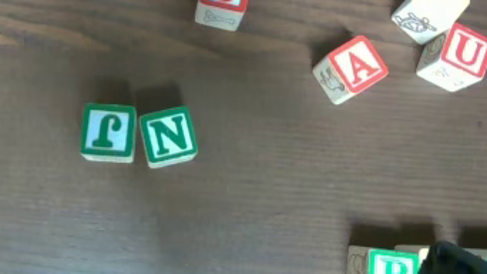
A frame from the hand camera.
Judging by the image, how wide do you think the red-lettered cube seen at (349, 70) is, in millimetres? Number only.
39
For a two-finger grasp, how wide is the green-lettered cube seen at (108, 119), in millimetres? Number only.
30
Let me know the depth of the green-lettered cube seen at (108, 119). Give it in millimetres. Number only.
268
